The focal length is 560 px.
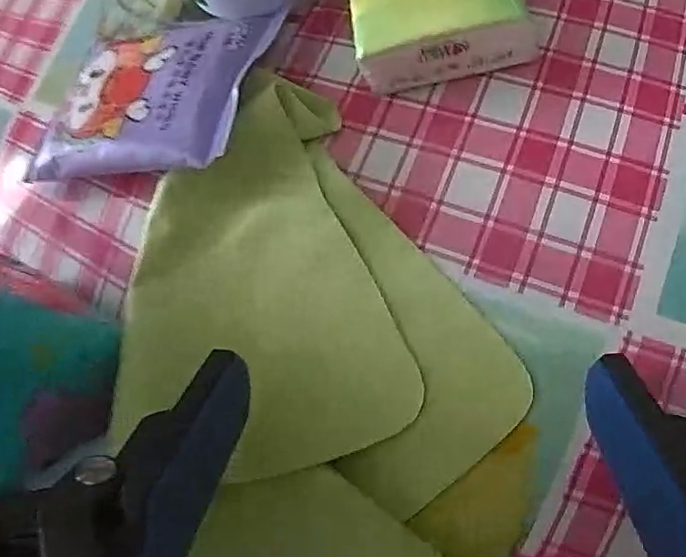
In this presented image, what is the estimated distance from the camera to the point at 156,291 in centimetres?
15.8

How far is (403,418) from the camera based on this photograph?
13.2cm

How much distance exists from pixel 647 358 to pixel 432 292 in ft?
0.183

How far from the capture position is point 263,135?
148 mm

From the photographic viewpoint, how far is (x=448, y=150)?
0.476 ft

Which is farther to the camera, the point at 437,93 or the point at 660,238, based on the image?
the point at 437,93

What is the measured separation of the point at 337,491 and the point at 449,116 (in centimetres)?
10.2

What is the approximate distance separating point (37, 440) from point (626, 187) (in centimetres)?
15.9

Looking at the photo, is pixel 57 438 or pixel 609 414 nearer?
pixel 609 414

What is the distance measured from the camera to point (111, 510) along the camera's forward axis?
7.3cm

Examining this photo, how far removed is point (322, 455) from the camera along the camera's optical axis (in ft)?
0.427

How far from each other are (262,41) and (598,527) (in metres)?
0.161

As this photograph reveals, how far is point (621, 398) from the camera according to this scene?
0.289 feet

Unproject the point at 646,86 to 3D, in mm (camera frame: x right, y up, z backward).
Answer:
(82, 51, -129)

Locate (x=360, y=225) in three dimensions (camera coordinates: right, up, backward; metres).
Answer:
(0.005, 0.014, -0.146)

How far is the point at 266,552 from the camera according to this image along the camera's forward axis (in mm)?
116

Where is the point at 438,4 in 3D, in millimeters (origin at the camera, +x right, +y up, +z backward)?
(23, 70, -128)

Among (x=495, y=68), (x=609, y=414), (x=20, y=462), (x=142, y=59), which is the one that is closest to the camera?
(x=609, y=414)

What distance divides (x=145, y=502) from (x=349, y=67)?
0.134 metres

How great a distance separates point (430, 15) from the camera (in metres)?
0.129

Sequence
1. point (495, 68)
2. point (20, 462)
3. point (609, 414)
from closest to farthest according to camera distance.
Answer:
point (609, 414), point (20, 462), point (495, 68)

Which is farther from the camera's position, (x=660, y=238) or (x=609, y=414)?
(x=660, y=238)

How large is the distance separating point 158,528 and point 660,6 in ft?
0.579
